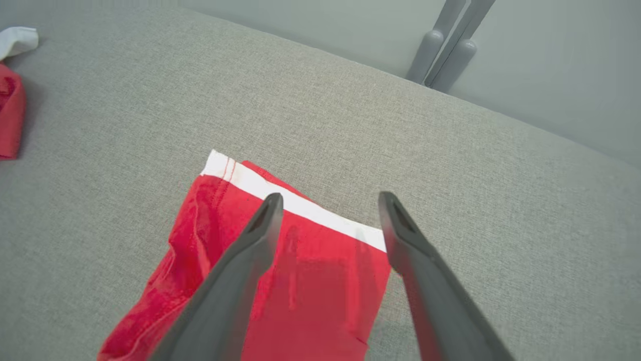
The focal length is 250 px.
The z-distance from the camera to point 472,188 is 24.5 cm.
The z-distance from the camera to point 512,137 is 28.0 cm.
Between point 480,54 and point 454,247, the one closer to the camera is point 454,247.
